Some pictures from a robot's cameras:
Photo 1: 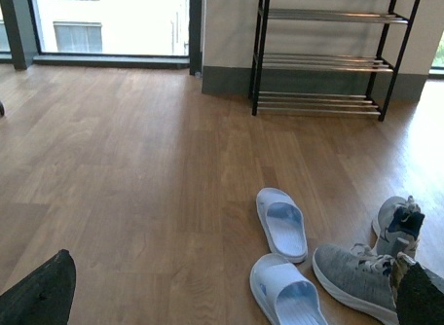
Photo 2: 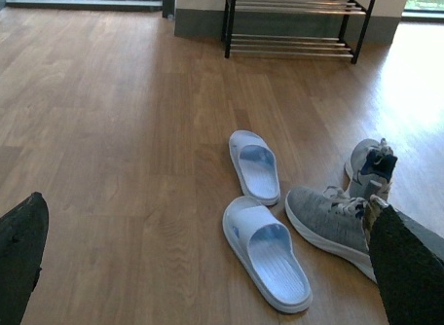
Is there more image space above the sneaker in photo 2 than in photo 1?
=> No.
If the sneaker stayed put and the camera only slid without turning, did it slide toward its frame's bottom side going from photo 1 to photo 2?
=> Yes.
